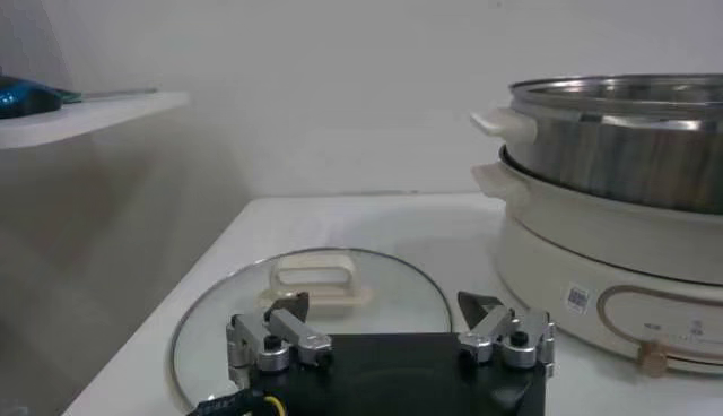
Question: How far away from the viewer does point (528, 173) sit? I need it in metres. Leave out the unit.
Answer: 0.340

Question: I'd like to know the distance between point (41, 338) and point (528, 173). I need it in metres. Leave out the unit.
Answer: 1.112

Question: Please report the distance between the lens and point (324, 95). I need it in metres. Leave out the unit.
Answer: 0.665

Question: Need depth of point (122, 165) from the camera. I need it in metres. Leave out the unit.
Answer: 0.721

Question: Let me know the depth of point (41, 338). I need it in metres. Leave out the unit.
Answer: 0.879

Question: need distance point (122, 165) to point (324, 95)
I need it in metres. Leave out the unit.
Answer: 0.421

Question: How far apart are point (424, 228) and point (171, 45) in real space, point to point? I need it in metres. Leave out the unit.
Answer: 0.534

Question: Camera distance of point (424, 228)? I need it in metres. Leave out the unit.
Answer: 0.583

